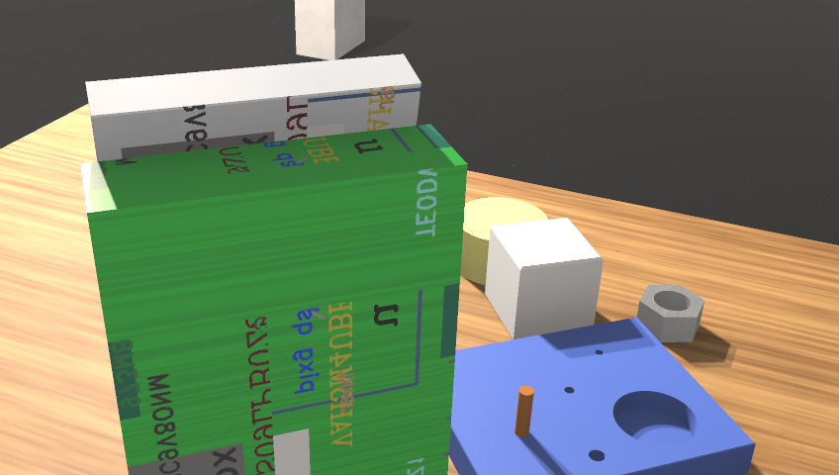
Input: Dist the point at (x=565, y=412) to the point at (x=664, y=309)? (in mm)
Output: 111
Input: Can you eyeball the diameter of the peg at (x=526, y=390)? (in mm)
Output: 7
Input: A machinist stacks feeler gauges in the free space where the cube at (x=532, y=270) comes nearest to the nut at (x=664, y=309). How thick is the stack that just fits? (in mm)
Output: 25
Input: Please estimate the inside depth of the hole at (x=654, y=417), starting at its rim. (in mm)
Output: 11
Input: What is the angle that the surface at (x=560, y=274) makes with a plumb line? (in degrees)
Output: 0
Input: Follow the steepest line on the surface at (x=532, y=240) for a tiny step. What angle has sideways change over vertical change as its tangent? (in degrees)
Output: 90
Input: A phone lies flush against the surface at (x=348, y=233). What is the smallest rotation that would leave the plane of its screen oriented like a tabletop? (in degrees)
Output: 90
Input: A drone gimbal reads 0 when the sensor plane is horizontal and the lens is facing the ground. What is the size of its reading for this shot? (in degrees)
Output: 60
